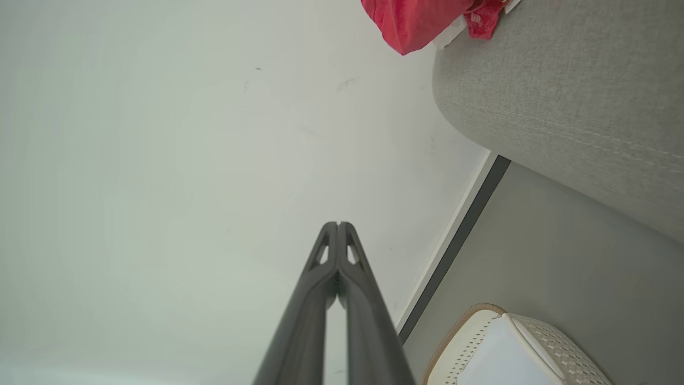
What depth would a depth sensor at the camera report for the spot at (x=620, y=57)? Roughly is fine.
roughly 14 cm
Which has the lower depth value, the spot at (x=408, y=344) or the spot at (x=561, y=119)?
the spot at (x=561, y=119)
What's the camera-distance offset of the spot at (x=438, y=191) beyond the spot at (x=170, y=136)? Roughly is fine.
roughly 11 cm
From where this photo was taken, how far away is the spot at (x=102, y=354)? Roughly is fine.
roughly 78 cm
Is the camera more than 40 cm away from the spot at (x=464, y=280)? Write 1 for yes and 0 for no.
1
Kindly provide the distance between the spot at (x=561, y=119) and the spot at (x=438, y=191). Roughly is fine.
roughly 45 cm
